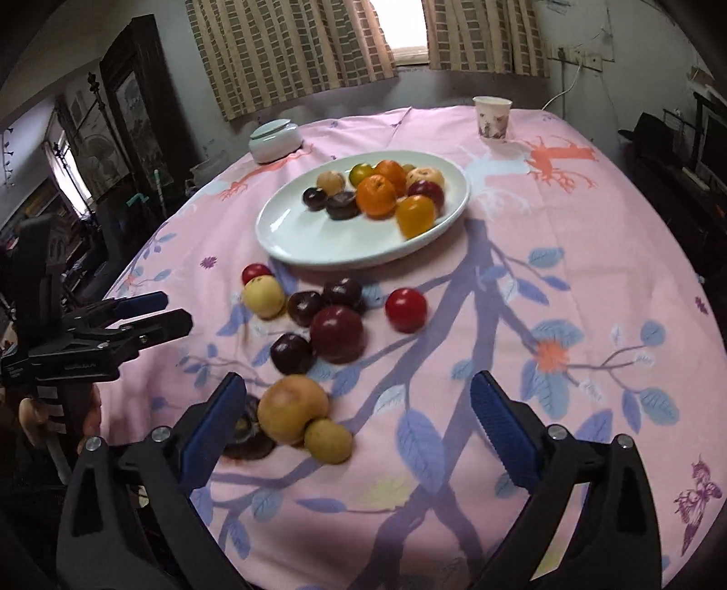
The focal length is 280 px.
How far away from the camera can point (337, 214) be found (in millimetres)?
316

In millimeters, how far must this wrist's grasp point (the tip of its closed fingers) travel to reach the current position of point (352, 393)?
64

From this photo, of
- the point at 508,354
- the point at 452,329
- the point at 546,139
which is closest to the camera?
the point at 508,354

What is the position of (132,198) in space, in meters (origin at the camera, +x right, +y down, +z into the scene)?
(-1.514, -0.660, 1.314)

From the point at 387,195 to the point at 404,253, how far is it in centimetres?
8.6

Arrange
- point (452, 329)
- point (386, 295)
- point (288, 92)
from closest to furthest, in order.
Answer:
point (452, 329), point (386, 295), point (288, 92)

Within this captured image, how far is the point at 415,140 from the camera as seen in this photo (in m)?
0.49

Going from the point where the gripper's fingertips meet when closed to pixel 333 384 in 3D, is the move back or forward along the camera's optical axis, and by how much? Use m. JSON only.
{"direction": "forward", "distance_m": 0.063}

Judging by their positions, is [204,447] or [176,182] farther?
[176,182]

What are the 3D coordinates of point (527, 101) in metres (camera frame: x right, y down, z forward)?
(0.700, -0.818, 0.793)

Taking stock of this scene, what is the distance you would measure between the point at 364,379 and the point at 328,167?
1.091 ft

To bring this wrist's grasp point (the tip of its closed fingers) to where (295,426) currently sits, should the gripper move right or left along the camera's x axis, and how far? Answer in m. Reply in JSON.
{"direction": "left", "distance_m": 0.039}

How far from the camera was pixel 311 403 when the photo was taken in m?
0.15

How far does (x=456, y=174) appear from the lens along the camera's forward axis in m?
0.30

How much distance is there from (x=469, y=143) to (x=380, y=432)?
0.49m

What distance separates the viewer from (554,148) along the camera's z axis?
0.35 meters

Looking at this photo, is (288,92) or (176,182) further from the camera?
(176,182)

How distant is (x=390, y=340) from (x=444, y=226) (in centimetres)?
11.0

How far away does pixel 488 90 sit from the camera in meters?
0.83

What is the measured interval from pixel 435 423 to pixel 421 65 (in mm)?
1261

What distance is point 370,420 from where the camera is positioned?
16.9 cm

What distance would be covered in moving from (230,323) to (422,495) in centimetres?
22.6

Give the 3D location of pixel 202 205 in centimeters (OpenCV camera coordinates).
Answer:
(-34.6, -20.0, 52.0)

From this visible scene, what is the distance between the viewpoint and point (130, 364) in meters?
0.24

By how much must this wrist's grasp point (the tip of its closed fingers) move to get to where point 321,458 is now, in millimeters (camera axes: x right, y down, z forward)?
(-24, 58, 14)

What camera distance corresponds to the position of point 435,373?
7.08 inches

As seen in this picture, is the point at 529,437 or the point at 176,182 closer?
the point at 529,437
